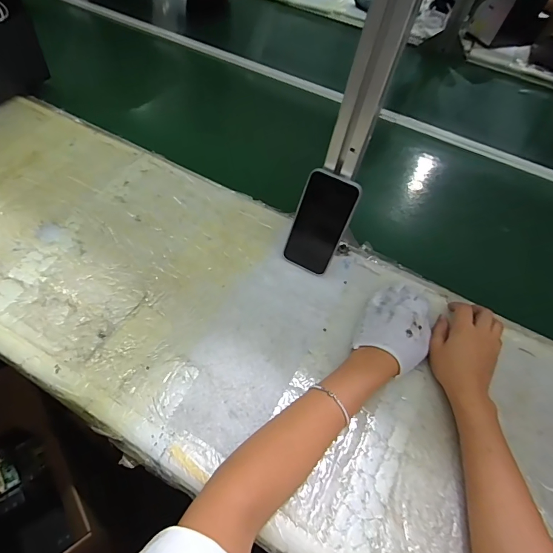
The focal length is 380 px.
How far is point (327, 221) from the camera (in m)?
0.530
